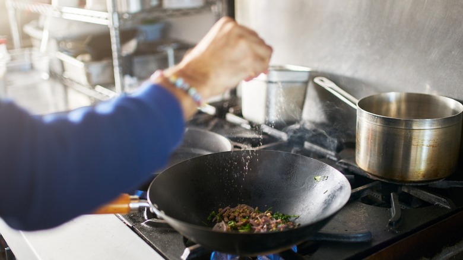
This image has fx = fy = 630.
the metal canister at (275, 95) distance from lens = 147.2 cm
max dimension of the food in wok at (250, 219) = 14.9 cm
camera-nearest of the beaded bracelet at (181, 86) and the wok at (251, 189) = the beaded bracelet
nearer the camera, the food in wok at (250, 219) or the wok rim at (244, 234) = the wok rim
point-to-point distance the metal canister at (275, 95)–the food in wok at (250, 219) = 48.1 cm
